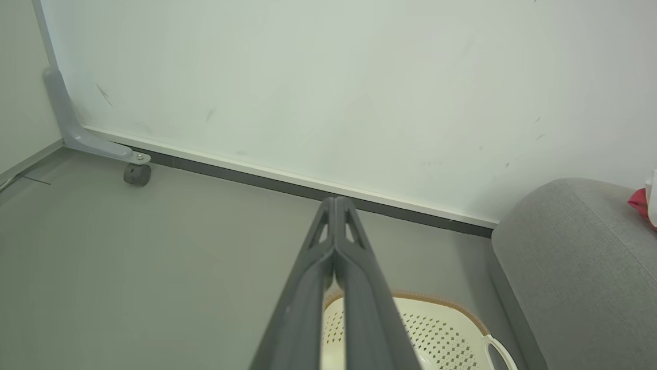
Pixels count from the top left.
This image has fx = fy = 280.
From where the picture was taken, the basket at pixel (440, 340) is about 0.480m away.
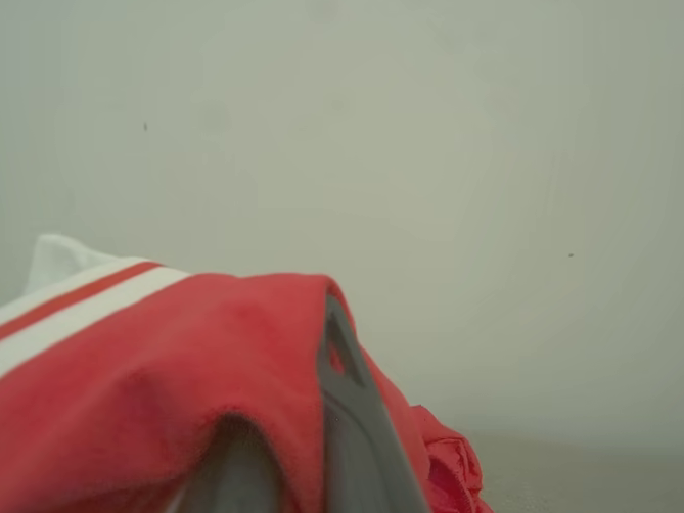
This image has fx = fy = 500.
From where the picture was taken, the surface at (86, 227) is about 0.622m away.
